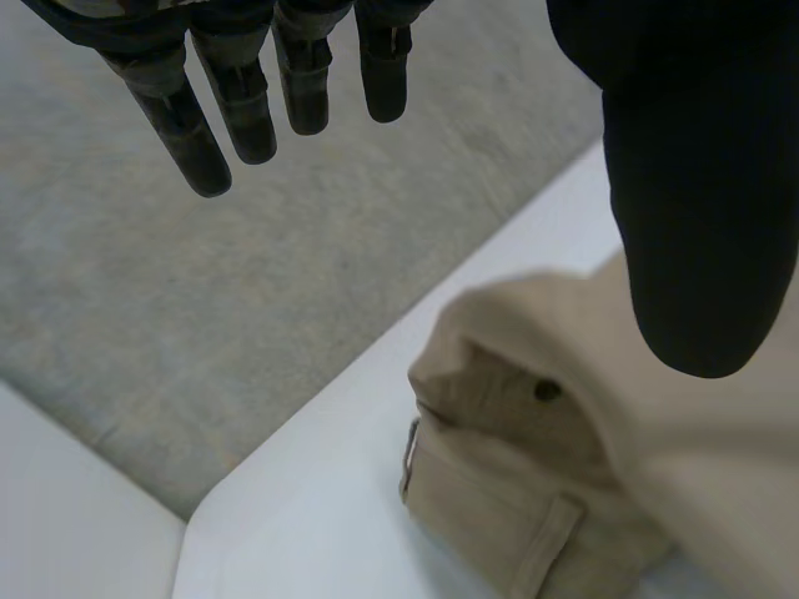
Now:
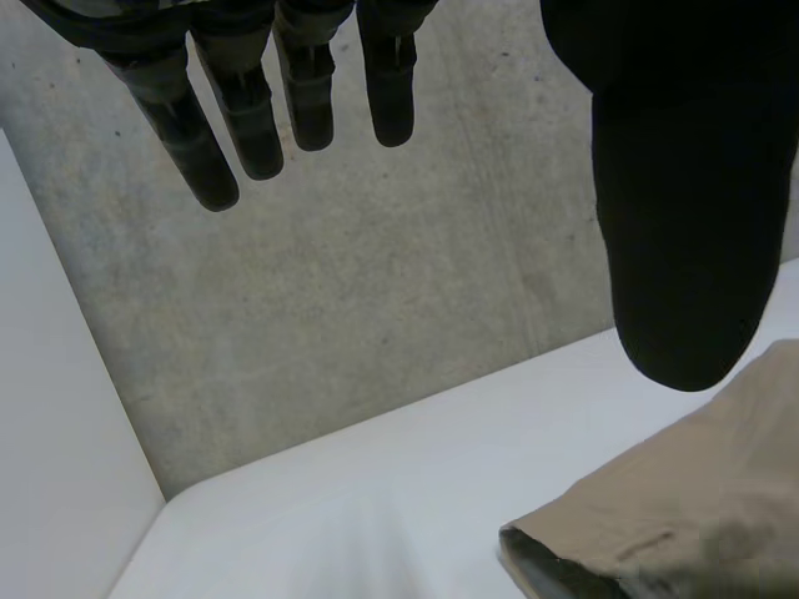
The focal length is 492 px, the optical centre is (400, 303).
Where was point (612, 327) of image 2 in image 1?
[575, 159]
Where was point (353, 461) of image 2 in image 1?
[364, 402]
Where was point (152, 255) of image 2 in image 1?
[37, 272]
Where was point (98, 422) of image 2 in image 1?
[65, 479]
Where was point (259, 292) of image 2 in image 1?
[183, 266]
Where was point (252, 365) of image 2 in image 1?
[213, 347]
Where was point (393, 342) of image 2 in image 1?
[355, 263]
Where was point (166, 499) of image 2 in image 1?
[185, 520]
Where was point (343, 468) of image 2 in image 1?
[356, 414]
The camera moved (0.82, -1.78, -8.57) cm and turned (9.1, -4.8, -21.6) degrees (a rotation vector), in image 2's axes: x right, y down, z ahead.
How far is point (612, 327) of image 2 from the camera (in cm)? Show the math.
Same point in image 1: (575, 159)
Lens distortion: small
With the camera's turn undone = (575, 159) rotated by (-9.1, 4.8, 21.6) degrees = (645, 318)
Shift in x = 645 - 612 = 33 px
Pixels from centre = 645 - 400 = 245 px
Depth = (focal length * move right - pixels from centre * move ahead) / shift = (492 * 0.82 - 245 * (-8.57)) / 33 = (403.44 - (-2099.65)) / 33 = 2503.09 / 33 = 75.9 cm
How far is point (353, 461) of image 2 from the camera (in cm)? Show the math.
Same point in image 1: (364, 402)
Lens distortion: small
With the camera's turn undone = (364, 402) rotated by (-9.1, 4.8, 21.6) degrees = (354, 470)
Shift in y = 470 - 461 = 9 px, too small to triangulate
Estimated depth ~ 59.6 cm
